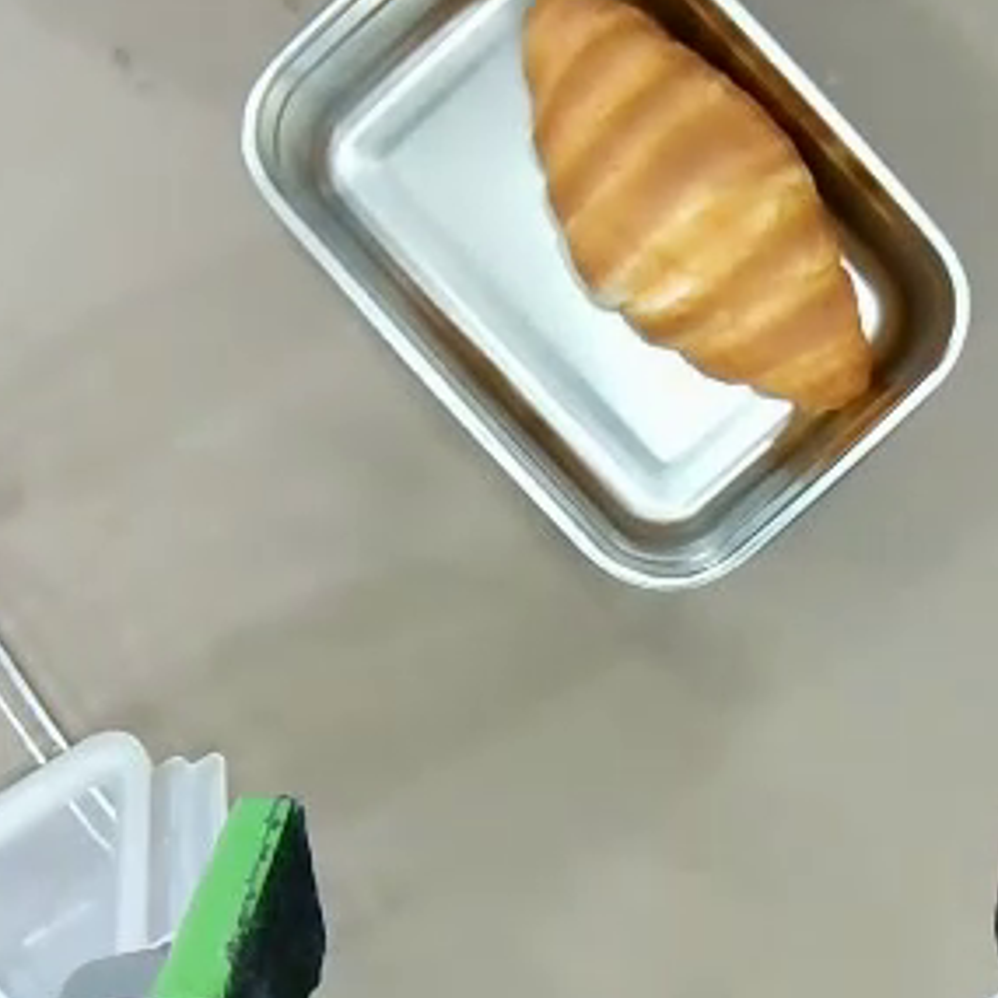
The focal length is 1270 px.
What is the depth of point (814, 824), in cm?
39.7
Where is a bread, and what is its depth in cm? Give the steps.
Position in the image: (695, 218)
Opposite edges: (526, 50), (863, 387)
Size in the image = sqrt((863 - 526)^2 + (387 - 50)^2) = 477 px
Actual size: about 13.7 cm
Distance from the camera = focal length * actual size / size in the image = 1270 * 13.7 / 477 = 36.5 cm
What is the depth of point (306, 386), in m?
0.386
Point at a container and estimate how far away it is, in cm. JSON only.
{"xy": [390, 124], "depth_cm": 37.7}
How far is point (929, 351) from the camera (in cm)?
33.4
